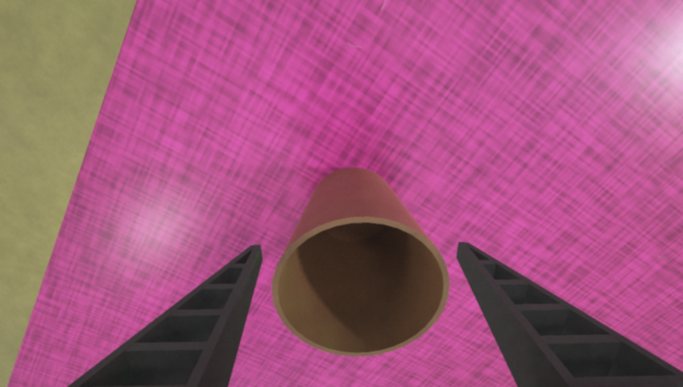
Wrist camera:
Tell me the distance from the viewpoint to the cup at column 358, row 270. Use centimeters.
24.0 cm.
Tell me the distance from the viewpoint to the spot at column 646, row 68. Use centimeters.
21.9 cm.
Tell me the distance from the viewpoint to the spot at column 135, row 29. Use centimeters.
20.5 cm.
